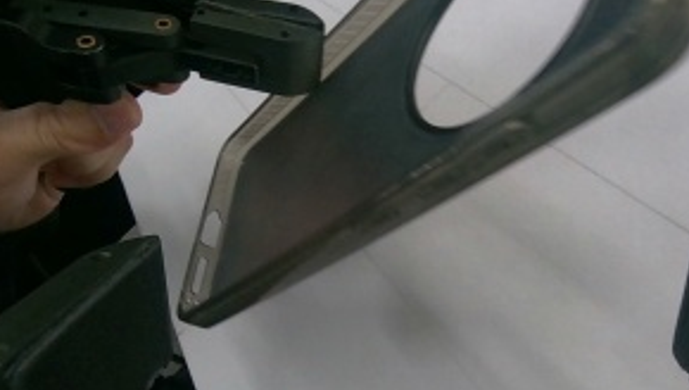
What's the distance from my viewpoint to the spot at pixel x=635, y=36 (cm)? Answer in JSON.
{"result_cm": 6.7}
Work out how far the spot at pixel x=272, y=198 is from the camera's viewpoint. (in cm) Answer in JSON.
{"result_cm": 16.2}
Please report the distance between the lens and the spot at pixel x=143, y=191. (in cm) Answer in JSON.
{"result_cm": 37.3}
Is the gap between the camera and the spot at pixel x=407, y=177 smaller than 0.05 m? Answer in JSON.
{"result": false}
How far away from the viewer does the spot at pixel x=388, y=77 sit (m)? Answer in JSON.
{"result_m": 0.137}
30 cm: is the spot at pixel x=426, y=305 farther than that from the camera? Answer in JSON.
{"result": false}
